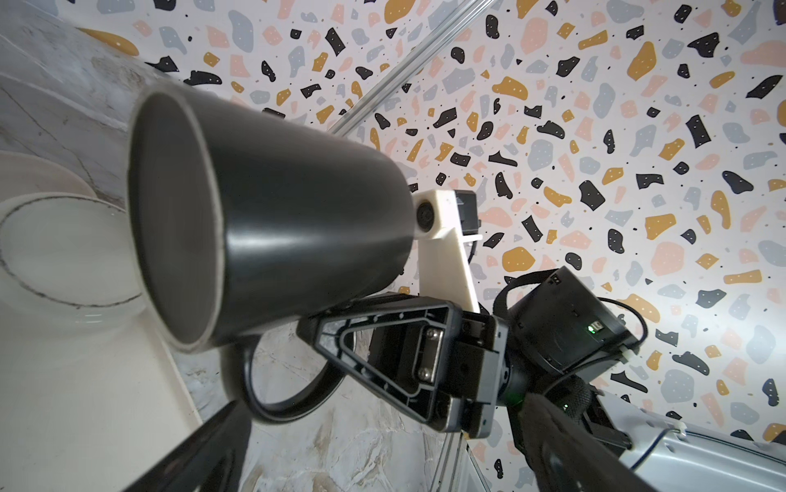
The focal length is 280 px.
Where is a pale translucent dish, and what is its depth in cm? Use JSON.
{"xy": [66, 255], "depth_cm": 15.3}
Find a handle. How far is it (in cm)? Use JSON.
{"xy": [304, 398], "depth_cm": 12.8}
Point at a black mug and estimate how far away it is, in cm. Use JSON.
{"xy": [271, 212], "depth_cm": 7.3}
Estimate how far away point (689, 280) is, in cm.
52.0
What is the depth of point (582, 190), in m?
0.568
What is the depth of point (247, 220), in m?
0.069
